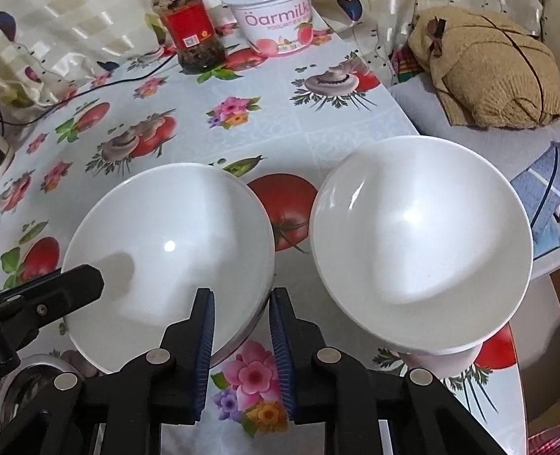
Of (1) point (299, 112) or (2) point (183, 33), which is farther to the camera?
(2) point (183, 33)

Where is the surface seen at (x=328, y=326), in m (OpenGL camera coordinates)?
(0.029, -0.057, -0.169)

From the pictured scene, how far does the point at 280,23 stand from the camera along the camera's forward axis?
0.974 ft

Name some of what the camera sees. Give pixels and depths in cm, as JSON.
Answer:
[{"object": "smaller white bowl", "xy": [421, 238], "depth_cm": 16.9}]

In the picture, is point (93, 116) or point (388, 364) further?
point (93, 116)

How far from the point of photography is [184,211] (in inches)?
6.64

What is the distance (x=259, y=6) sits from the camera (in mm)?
274

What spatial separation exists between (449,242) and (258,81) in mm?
262

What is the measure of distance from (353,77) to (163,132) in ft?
0.694

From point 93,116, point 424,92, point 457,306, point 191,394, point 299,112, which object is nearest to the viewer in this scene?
point 191,394

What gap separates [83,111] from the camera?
397mm

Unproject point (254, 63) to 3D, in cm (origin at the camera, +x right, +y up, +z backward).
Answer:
(-2.6, 20.4, -34.1)

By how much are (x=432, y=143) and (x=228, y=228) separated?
121 millimetres

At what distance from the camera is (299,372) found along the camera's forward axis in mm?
77

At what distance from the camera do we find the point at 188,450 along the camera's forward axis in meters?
0.140

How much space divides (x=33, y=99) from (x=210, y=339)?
25.38 inches

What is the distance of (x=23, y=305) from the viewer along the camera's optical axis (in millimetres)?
86

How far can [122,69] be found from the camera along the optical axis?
443 millimetres
